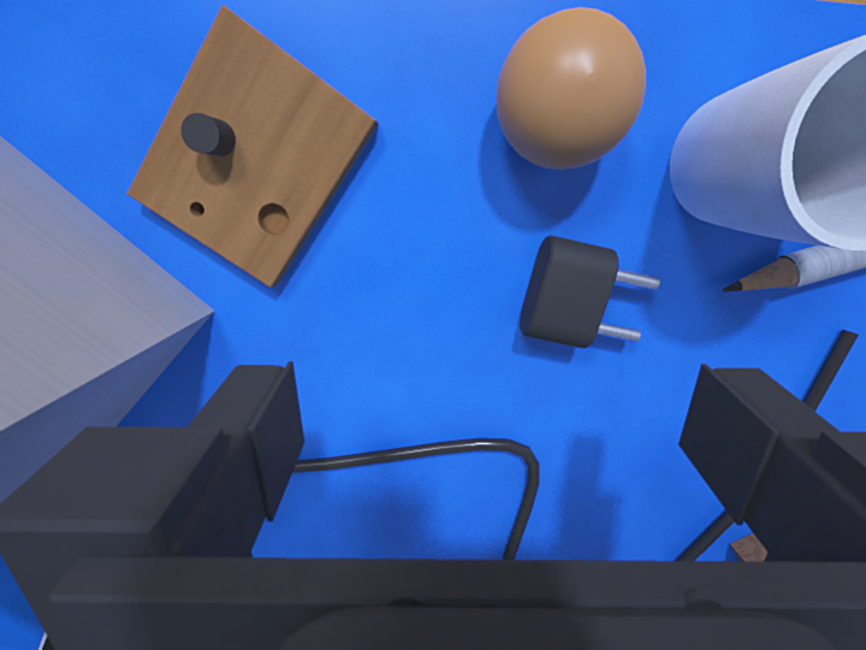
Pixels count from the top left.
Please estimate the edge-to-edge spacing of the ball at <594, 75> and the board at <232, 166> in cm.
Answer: 4
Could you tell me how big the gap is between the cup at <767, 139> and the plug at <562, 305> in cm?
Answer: 2
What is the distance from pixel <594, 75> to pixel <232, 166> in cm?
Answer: 11
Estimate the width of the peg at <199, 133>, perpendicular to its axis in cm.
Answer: 1
